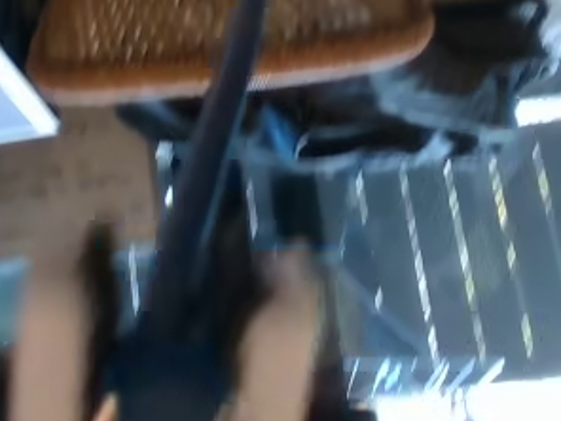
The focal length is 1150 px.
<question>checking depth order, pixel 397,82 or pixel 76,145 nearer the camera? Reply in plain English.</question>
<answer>Pixel 397,82, it seems.</answer>
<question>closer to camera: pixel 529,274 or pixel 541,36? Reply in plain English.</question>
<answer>It looks like pixel 541,36 is nearer.</answer>
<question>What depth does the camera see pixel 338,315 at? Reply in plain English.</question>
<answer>Close to 3.09 m.</answer>
